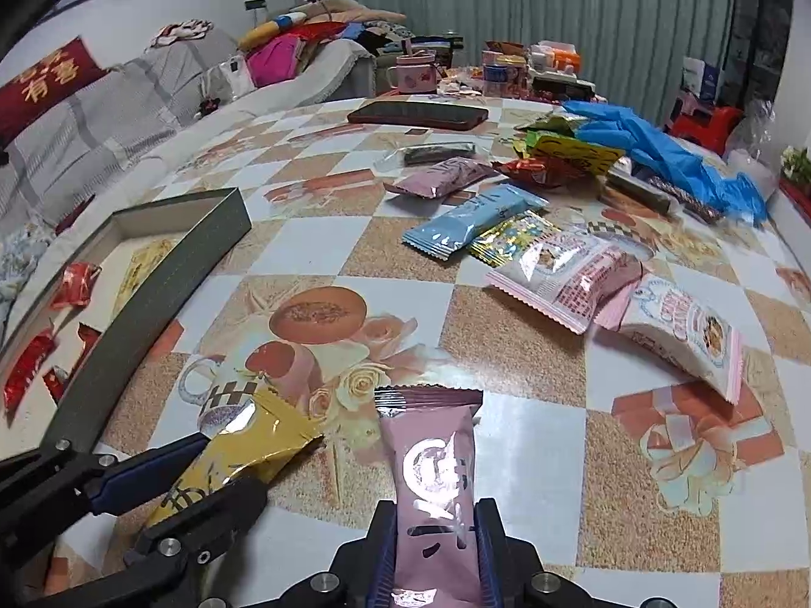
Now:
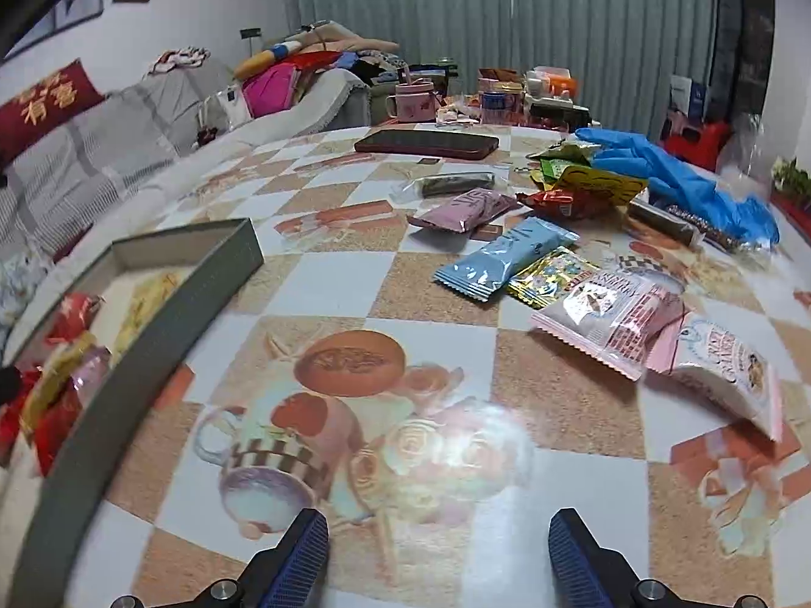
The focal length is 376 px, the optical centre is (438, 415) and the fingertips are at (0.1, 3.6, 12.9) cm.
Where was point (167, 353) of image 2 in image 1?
[159, 311]
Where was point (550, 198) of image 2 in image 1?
[523, 166]
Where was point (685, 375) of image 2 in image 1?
[635, 332]
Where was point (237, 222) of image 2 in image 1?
[228, 191]
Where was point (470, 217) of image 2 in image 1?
[443, 183]
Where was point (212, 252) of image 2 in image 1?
[202, 220]
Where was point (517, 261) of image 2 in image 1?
[480, 224]
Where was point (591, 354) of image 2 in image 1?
[538, 308]
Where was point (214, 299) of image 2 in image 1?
[203, 262]
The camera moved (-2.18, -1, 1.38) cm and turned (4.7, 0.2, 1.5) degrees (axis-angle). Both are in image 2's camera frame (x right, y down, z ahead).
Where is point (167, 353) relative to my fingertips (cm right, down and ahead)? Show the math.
In image 1: (159, 311)
Lens distortion: too large to triangulate
Depth ≈ 16.0 cm
Right of the camera ≈ -14.4 cm
Down from the camera ≈ -3.3 cm
From the fingertips = (right, down, depth) - fingertips = (-14.4, -3.3, 16.0) - (0.1, 3.6, 12.9) = (-14.5, -6.9, 3.1) cm
Between the fingers? no
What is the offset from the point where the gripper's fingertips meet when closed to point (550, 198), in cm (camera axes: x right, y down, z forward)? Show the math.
In image 1: (523, 166)
Lens distortion: too large to triangulate
Depth ≈ 21.4 cm
Right of the camera ≈ 7.5 cm
Down from the camera ≈ -14.5 cm
From the fingertips = (right, down, depth) - fingertips = (7.5, -14.5, 21.4) - (0.1, 3.6, 12.9) = (7.4, -18.1, 8.5) cm
Between the fingers? no
